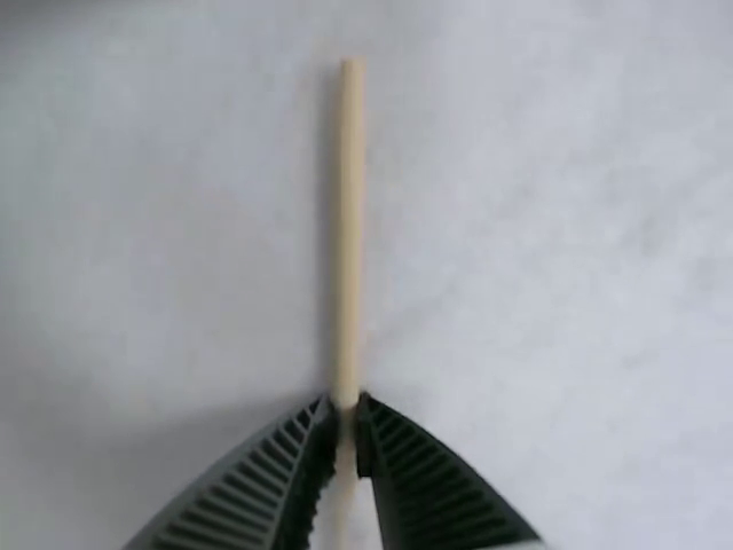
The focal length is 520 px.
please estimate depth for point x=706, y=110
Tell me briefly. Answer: 102 millimetres or so.
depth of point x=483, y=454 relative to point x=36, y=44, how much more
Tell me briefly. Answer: Close to 55 millimetres.
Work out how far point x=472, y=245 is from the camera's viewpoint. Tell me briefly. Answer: Point x=472, y=245 sits about 111 millimetres away.
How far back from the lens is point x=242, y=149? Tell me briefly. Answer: 96 millimetres.
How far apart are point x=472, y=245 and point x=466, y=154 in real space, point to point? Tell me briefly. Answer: About 20 millimetres.
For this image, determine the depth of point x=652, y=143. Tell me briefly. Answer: About 105 millimetres from the camera.
